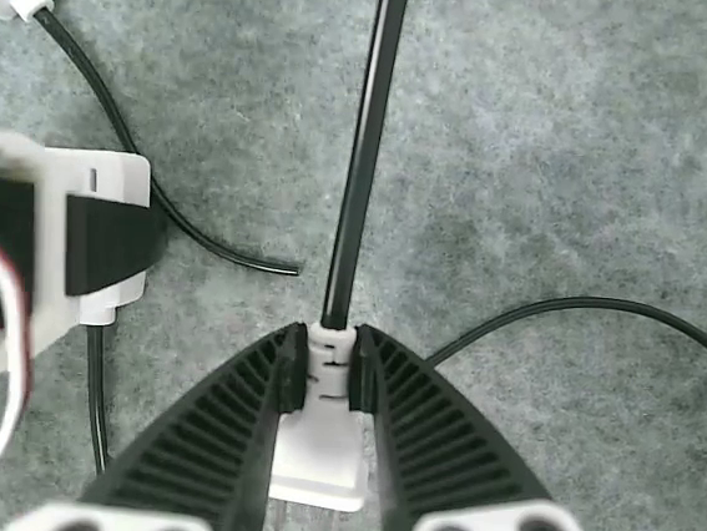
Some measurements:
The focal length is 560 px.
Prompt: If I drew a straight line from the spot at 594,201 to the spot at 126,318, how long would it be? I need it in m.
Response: 0.165 m.

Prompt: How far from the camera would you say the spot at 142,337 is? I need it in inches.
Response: 7.8 in.

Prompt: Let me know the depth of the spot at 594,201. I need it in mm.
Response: 188 mm.

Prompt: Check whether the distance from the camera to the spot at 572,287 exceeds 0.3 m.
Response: No.

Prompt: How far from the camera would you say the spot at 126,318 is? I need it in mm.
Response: 198 mm.

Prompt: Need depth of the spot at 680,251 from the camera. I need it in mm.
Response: 186 mm.

